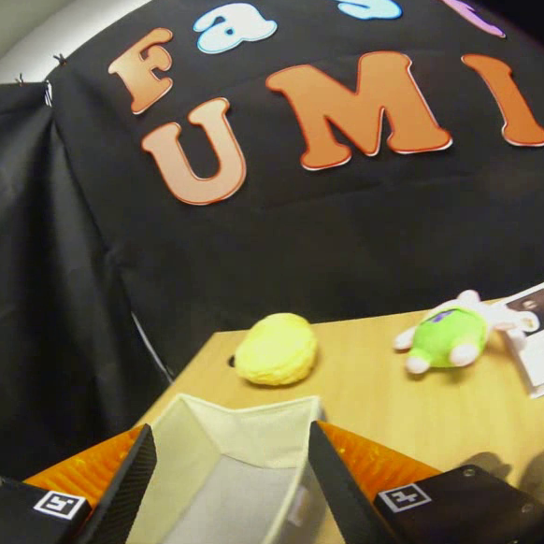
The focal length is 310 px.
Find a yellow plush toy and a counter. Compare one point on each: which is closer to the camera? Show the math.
Yellow plush toy: at (277, 349), depth ≈ 52.0 cm
Counter: at (445, 420), depth ≈ 31.8 cm
Compare the depths: 31.8 < 52.0
Closer: counter
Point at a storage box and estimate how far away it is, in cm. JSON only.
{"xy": [230, 504], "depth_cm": 31.9}
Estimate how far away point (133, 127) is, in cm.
76.7
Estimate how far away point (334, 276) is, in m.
0.735
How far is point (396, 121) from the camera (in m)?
0.481
